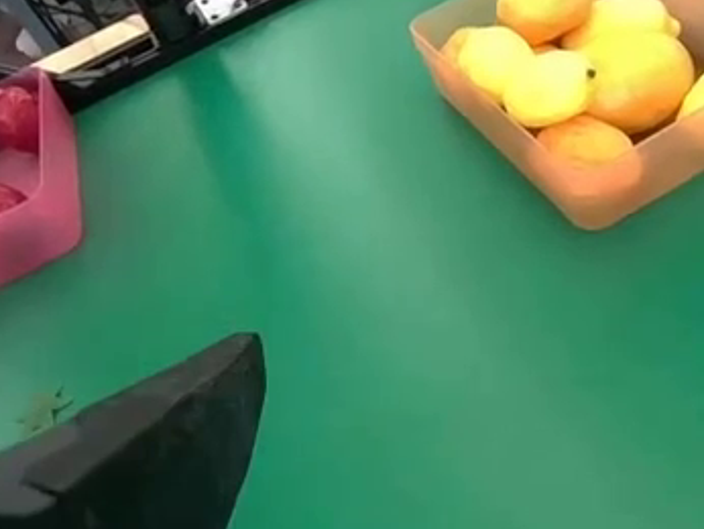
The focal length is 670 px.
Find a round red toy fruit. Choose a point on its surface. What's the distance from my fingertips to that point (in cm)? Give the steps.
Where the fingertips would meet: pixel (493, 365), depth ≈ 10.9 cm
Round red toy fruit: pixel (13, 112), depth ≈ 69.0 cm
Ahead = object depth − fingertip depth = 69.0 − 10.9 = 58.1 cm
Right of the fingertips ≈ -44.5 cm
Down from the fingertips ≈ -16.4 cm
Distance = √(ahead² + right² + down²) = √(58.1² + (-44.5)² + (-16.4)²) = 75.0 cm
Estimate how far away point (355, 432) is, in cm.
40.4
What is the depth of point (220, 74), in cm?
74.1
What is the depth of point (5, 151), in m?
0.74
